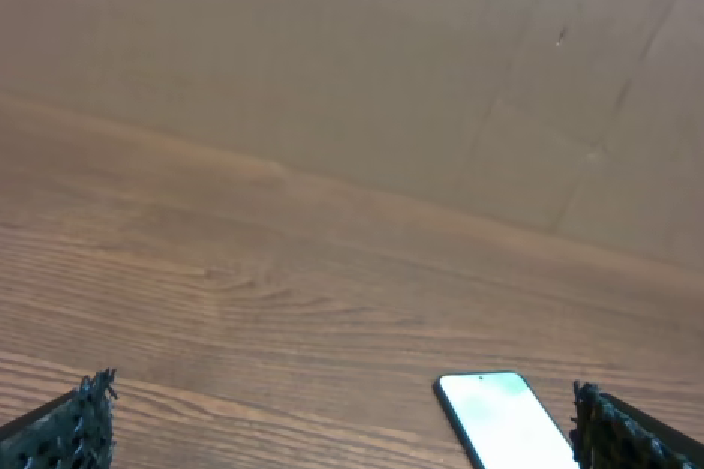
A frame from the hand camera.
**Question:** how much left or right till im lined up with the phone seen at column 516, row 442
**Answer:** 10.9 cm right

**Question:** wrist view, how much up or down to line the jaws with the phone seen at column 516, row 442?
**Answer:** 18.4 cm down

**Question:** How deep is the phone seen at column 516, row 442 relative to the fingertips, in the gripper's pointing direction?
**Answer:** approx. 15.4 cm

